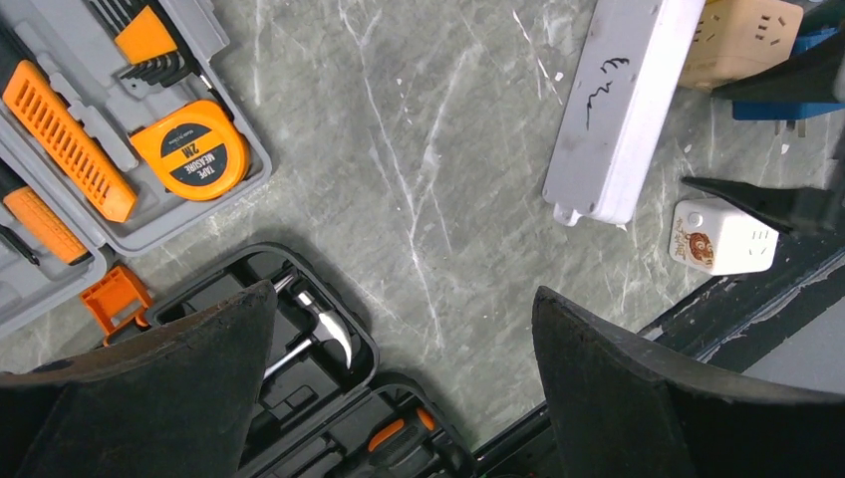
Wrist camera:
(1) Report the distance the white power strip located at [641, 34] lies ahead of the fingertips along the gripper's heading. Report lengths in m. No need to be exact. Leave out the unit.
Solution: 0.20
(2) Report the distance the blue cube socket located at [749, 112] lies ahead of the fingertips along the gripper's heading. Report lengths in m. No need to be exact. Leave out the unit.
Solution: 0.23
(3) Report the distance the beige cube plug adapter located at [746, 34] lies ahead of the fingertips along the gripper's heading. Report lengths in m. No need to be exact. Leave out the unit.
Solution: 0.22
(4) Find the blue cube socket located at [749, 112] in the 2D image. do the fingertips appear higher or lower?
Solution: Lower.
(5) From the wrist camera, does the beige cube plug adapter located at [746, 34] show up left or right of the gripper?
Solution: right
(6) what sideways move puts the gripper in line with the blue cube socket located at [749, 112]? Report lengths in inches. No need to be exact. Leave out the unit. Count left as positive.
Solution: -11
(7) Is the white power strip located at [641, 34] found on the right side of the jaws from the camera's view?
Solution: Yes.
